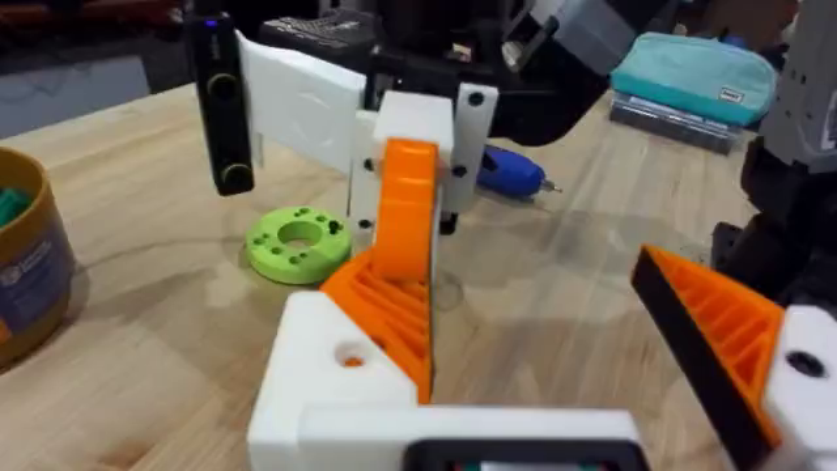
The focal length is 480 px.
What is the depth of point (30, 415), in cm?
27.9
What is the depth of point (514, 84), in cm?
31.2
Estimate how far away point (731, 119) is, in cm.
73.2
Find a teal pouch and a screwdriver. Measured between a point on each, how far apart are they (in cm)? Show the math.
Teal pouch: pixel (704, 77), depth ≈ 72.8 cm
Screwdriver: pixel (513, 175), depth ≈ 51.8 cm
Gap across the image ≈ 38.0 cm
Depth gap = 72.8 − 51.8 = 21.0 cm
Straight-line distance = √(gap across the image² + depth gap²) = √(38.0² + 21.0²) = 43.4 cm
